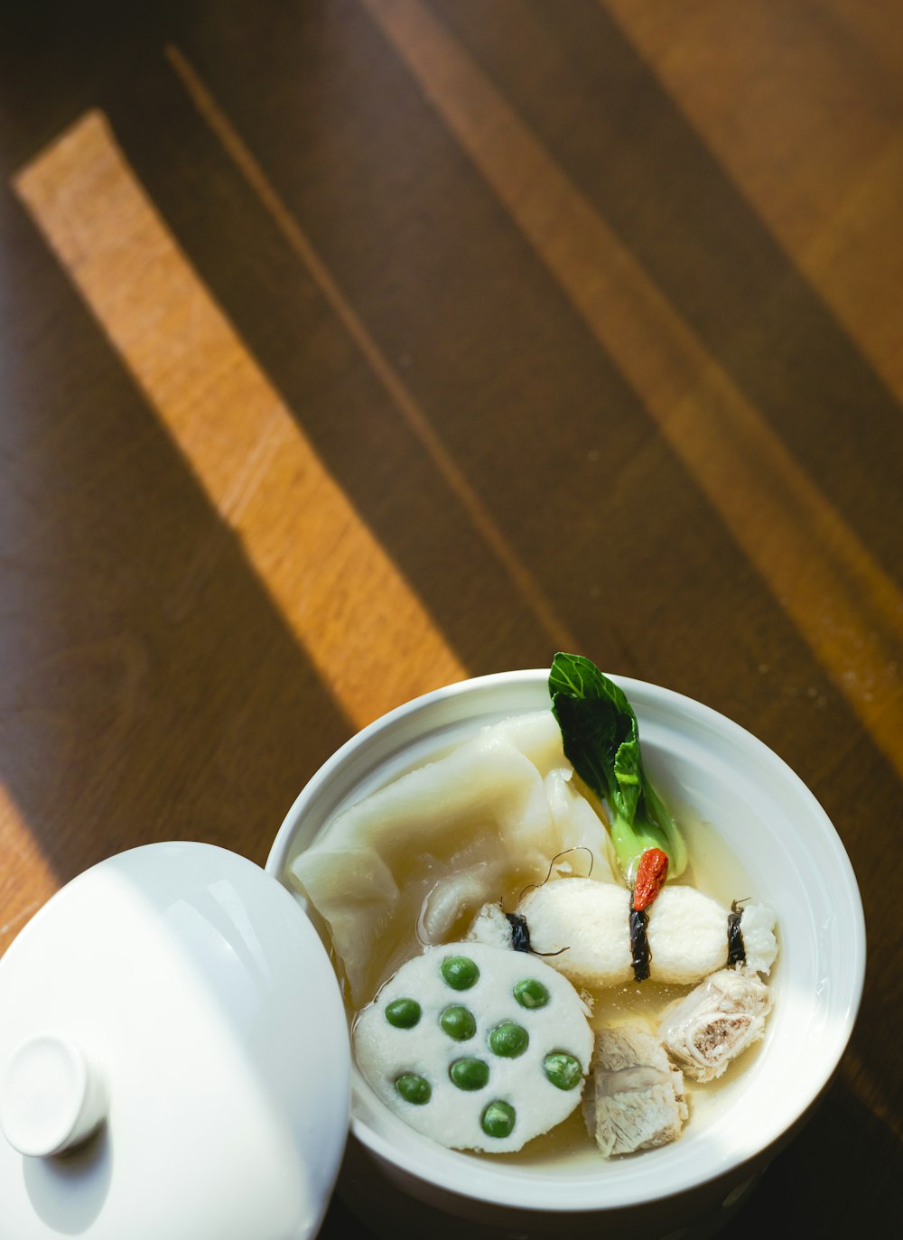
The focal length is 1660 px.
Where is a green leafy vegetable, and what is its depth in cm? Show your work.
Position in the image: (613, 763)
Edge pixels: (561, 654), (670, 877)
Size in pixels = sqrt((670 - 561)**2 + (877 - 654)**2) = 248 px
Physical size ~ 6.2 cm
Distance from the camera = focal length * physical size / size in pixels = 1660 * 6.2 / 248 = 41.5 cm
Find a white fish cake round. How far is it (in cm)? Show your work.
Position in the image: (475, 1047)
Edge pixels: (354, 1027), (587, 1064)
Size in pixels = sqrt((587 - 354)**2 + (1064 - 1027)**2) = 236 px
Physical size ~ 5.4 cm
Distance from the camera = focal length * physical size / size in pixels = 1660 * 5.4 / 236 = 38.0 cm
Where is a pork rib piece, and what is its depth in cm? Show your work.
Position in the image: (633, 1093)
Edge pixels: (627, 1026), (637, 1149)
Size in pixels = sqrt((637 - 627)**2 + (1149 - 1026)**2) = 123 px
Physical size ~ 2.8 cm
Distance from the camera = focal length * physical size / size in pixels = 1660 * 2.8 / 123 = 37.8 cm
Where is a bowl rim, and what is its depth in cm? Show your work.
Position in the image: (474, 1170)
Edge pixels: (514, 674), (637, 1204)
Size in pixels = sqrt((637 - 514)**2 + (1204 - 674)**2) = 544 px
Physical size ~ 12.2 cm
Distance from the camera = focal length * physical size / size in pixels = 1660 * 12.2 / 544 = 37.2 cm
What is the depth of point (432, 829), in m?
0.416
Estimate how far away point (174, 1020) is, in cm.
35.5
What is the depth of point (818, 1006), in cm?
38.0
